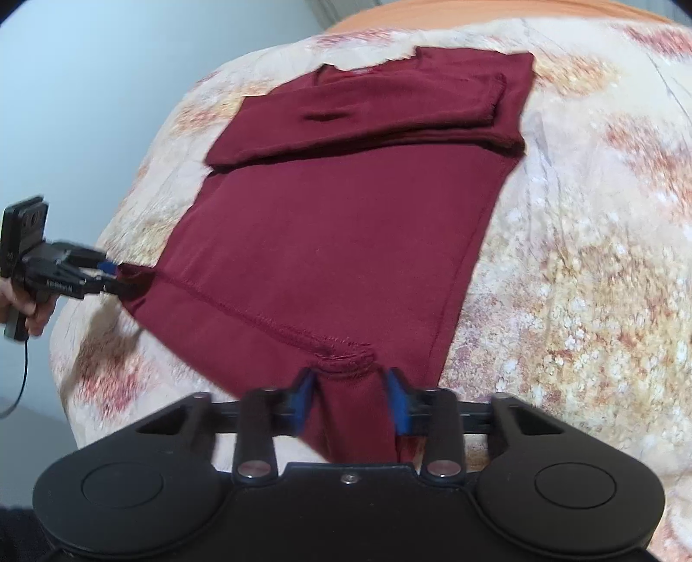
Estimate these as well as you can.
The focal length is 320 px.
**How far does the camera sit from the spot at pixel (239, 337), in centimeters? No need to be exact.**
roughly 25 centimetres

**Can you tell how far the shirt at (346, 225) is from the camera, in centimeters? No need to be exact.**
roughly 26 centimetres

**is the spot at pixel (594, 394) closer than 28 centimetres to the camera
Reply YES or NO.**
YES

